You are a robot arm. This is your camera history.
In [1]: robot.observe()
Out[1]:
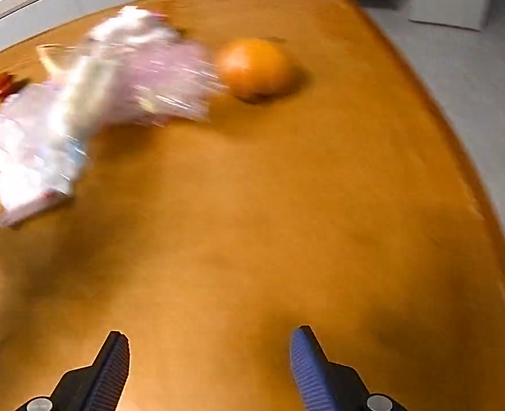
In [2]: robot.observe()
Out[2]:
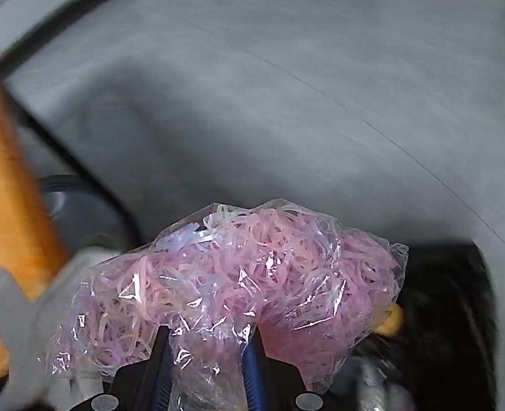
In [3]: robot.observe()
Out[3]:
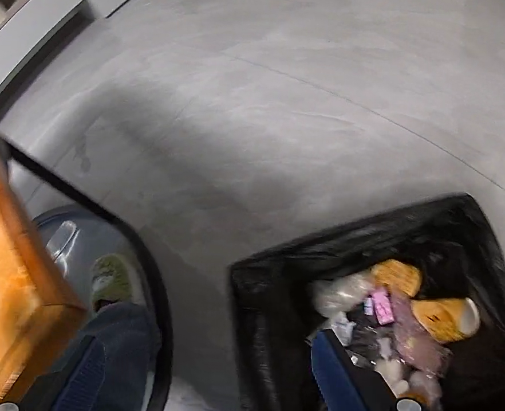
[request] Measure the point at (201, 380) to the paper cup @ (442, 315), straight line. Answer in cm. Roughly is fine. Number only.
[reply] 41
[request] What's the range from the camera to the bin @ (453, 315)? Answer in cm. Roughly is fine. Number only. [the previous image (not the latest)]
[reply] 37
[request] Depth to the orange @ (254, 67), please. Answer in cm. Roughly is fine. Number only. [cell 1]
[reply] 26
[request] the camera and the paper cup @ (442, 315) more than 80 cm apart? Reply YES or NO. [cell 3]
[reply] NO
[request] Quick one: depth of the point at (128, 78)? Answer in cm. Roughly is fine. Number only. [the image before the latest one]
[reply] 98
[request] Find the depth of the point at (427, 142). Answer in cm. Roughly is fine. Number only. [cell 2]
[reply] 68
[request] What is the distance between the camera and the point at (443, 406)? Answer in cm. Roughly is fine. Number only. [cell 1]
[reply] 15
